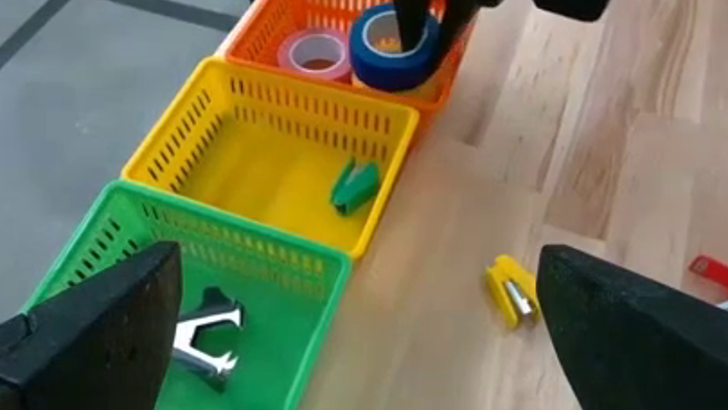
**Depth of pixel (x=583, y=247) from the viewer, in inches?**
14.8 inches

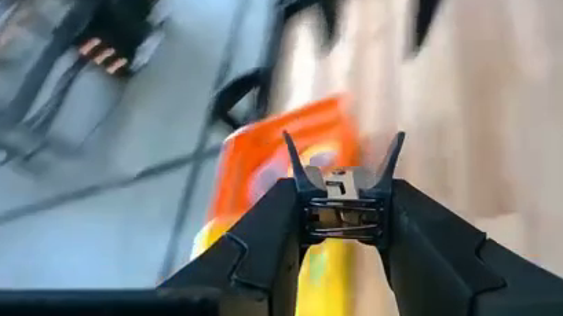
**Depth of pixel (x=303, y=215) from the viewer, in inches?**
3.8 inches

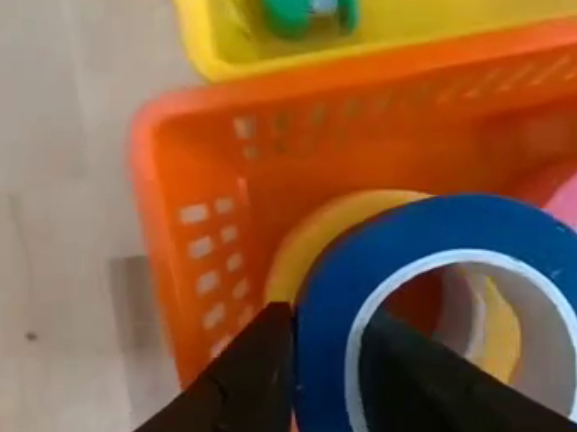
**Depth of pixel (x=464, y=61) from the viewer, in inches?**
3.8 inches

